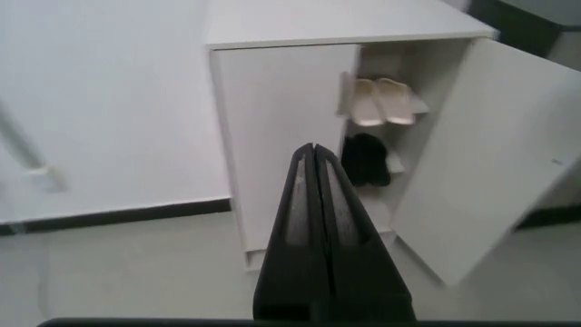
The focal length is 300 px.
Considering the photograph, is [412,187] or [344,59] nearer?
[344,59]

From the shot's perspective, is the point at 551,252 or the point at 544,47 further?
the point at 551,252

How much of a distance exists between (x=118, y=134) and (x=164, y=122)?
0.439ft

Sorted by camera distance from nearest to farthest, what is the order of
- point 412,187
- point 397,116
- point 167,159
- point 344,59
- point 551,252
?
point 344,59 → point 397,116 → point 412,187 → point 167,159 → point 551,252

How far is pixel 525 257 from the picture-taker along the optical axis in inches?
41.22

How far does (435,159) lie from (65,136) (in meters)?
0.941

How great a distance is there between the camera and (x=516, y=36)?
0.606 m

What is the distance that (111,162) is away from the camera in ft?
2.866

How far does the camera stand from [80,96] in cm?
72.1

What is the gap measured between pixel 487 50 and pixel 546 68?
93mm

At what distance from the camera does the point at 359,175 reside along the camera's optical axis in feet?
2.591

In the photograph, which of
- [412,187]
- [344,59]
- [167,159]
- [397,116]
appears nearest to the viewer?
[344,59]

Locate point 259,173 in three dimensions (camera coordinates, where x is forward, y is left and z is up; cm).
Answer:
(62.9, 6.4, -1.5)

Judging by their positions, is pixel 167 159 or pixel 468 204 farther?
pixel 167 159

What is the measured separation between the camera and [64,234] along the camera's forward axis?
1.023 m

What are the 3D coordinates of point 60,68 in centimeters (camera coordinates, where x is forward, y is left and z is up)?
(66.9, 51.9, 22.2)

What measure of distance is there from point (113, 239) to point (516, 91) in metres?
1.175

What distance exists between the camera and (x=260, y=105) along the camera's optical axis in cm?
51.1

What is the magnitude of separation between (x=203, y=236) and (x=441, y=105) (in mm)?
833

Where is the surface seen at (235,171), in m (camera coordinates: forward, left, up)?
(0.607, 0.110, -0.009)

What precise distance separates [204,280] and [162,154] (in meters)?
0.411

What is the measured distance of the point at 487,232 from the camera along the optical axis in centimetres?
62.6

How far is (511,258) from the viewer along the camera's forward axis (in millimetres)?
1040
